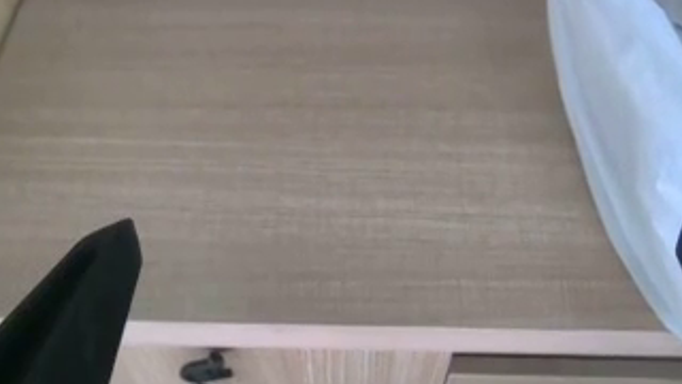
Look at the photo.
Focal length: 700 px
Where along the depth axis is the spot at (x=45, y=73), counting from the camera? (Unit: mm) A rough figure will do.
496 millimetres
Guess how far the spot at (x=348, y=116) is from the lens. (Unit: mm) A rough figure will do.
475 millimetres
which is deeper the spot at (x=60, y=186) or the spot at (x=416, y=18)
the spot at (x=416, y=18)
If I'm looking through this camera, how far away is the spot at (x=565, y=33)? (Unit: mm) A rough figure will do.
430 millimetres
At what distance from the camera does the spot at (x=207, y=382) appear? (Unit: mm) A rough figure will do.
420 millimetres
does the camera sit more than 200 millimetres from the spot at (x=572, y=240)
yes
